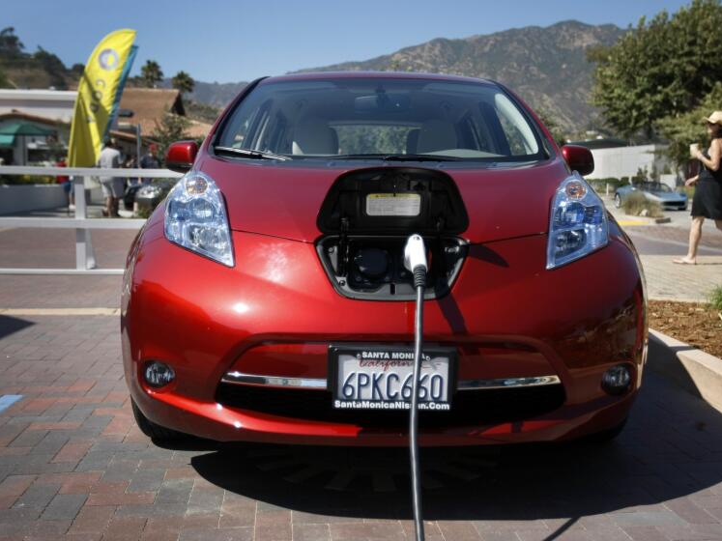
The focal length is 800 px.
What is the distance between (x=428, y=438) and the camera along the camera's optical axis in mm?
2591

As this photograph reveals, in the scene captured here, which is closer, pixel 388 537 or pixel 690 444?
pixel 388 537

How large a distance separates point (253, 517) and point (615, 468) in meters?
1.51

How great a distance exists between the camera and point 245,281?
2.63 meters

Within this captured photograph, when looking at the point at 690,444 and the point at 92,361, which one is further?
the point at 92,361

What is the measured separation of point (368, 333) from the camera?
251 cm

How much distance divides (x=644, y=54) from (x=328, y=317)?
50.5 meters

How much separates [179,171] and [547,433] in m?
2.26

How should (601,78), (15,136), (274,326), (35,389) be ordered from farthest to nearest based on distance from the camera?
1. (601,78)
2. (15,136)
3. (35,389)
4. (274,326)

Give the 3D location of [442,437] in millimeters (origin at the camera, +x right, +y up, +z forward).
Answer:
(264, -543, 2600)

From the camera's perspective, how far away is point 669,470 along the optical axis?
3.23 meters

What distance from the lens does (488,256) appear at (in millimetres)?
2681

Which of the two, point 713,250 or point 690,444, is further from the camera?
point 713,250

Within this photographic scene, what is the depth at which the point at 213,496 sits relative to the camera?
2910 millimetres

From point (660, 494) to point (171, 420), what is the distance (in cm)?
182

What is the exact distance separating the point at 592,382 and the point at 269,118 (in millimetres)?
2129

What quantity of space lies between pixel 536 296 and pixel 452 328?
32 centimetres

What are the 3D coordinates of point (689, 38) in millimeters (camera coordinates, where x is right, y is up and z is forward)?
(19286, 13642, 46628)

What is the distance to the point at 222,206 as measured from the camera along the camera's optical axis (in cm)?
288

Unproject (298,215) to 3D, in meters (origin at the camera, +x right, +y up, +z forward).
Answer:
(-0.22, 0.19, 2.76)

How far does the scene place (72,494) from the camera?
2886 mm

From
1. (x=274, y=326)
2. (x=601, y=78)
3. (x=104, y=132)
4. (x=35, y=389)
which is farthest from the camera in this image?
(x=601, y=78)

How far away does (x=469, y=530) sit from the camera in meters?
2.64
